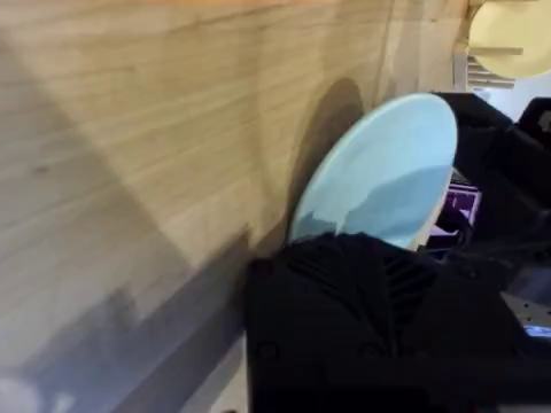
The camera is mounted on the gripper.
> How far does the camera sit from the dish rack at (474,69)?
57 cm
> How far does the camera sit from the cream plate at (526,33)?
52 cm
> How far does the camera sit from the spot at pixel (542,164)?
25 cm
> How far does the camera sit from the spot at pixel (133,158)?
9 cm
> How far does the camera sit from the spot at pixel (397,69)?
29 cm
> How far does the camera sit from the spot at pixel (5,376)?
7 cm
